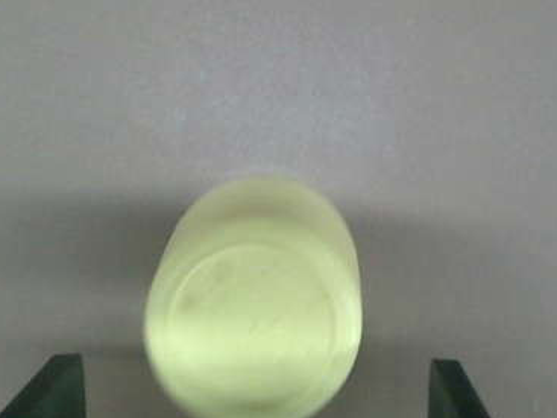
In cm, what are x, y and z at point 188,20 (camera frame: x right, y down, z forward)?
(-3.6, -7.5, 23.0)

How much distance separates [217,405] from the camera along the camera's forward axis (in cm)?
15.5

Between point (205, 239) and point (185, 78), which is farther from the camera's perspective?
point (185, 78)

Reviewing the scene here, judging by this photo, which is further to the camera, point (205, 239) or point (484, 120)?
point (484, 120)

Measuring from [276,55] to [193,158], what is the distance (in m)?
0.053

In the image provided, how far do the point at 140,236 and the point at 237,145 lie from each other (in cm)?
5.2

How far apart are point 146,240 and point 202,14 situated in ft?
0.303

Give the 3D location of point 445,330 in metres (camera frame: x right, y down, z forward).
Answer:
(0.067, 0.049, 0.238)

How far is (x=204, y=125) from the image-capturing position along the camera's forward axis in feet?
0.762

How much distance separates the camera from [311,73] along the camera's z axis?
0.231 meters

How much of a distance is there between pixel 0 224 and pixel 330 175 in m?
0.131

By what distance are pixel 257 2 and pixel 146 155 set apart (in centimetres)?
7.5

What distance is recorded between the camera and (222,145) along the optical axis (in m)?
0.233

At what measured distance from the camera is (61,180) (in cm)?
23.3

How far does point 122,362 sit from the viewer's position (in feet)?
0.782

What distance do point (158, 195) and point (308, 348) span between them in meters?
0.105

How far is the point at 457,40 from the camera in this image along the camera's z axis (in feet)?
0.757

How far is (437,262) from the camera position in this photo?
0.237 meters

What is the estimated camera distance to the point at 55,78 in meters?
0.231

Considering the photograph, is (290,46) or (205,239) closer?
(205,239)

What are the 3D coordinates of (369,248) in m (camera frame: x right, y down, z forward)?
(0.036, 0.015, 0.236)
